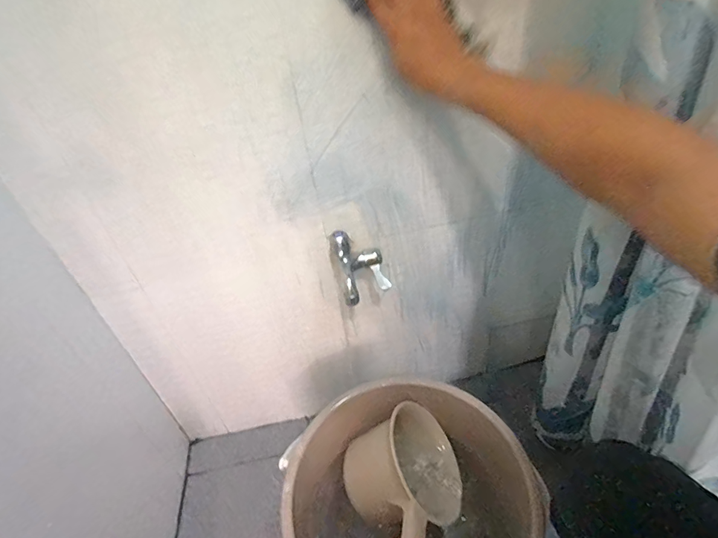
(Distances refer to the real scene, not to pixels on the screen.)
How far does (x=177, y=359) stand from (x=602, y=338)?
669mm

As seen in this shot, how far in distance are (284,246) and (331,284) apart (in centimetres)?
11.0

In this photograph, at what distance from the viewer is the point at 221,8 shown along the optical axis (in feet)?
1.386

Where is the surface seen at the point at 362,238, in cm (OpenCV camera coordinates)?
(0.6, -4.8, 61.5)

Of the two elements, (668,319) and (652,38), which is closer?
(652,38)

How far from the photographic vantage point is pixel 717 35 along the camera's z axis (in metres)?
0.283

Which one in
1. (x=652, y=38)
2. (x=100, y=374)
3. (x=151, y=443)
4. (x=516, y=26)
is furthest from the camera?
(x=151, y=443)

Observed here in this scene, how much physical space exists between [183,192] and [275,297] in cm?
22.1

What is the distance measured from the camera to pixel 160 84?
17.70 inches

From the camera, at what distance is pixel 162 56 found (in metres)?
0.436

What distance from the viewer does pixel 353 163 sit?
1.776 ft

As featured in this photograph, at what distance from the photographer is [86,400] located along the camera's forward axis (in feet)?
1.880

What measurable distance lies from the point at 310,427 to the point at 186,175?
0.377 m

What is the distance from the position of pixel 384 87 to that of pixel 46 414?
1.978 feet

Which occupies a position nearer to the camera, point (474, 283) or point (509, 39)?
point (509, 39)

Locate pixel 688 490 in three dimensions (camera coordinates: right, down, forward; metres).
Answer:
(0.309, 0.208, 0.363)

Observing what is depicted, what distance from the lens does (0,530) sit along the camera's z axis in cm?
41.6

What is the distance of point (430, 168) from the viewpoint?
567mm

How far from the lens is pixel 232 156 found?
51.1cm

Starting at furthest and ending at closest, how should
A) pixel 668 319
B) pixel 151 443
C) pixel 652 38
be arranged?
pixel 151 443, pixel 668 319, pixel 652 38

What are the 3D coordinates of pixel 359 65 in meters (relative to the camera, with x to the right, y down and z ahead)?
(0.000, -0.243, 0.461)

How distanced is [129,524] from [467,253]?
0.700 m
